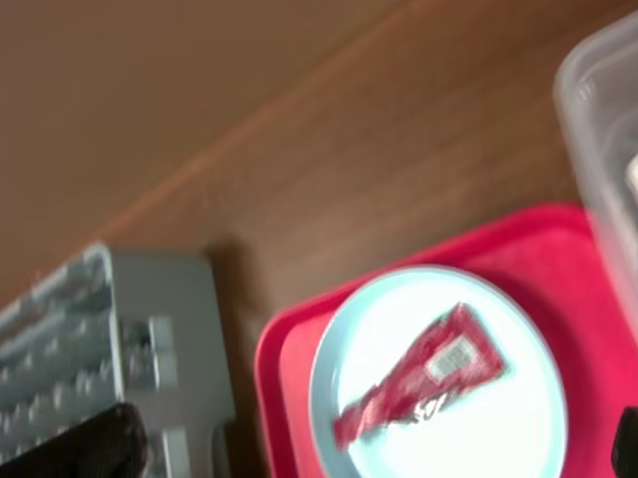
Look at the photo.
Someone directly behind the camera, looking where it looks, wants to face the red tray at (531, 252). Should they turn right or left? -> Right
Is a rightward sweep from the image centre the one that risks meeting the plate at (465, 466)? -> Yes
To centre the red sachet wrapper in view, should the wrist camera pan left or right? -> Right
